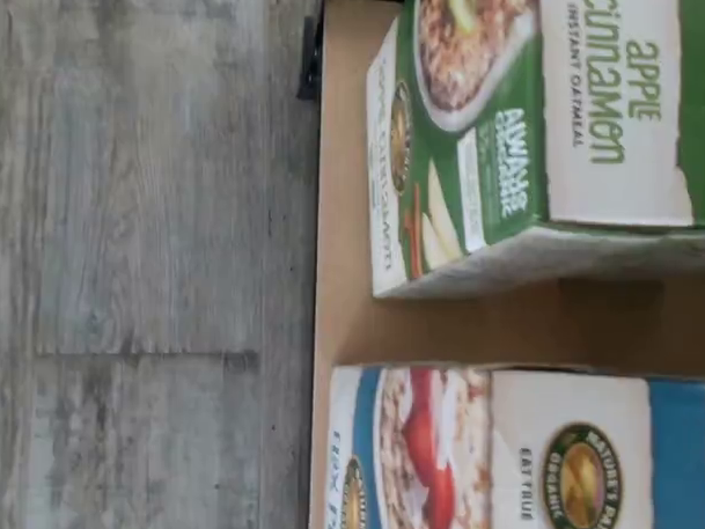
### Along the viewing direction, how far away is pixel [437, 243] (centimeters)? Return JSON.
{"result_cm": 25.5}

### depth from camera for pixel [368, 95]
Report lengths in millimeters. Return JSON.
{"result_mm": 374}

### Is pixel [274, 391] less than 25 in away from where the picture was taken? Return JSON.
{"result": true}

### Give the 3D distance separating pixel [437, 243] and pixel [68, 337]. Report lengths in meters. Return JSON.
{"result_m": 0.268}

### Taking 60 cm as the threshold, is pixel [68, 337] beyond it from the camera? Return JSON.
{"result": false}

